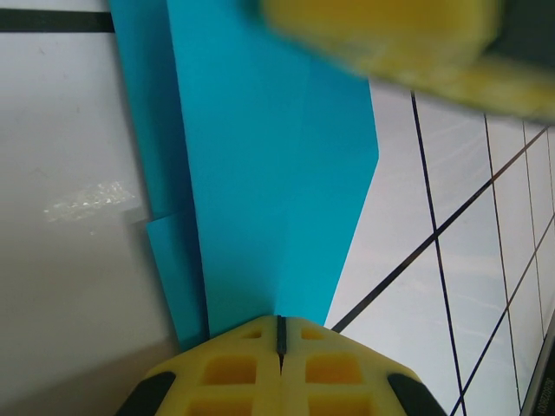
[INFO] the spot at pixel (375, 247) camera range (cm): 13.6
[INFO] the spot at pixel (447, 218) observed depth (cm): 18.4
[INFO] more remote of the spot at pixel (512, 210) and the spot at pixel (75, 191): spot at pixel (512, 210)
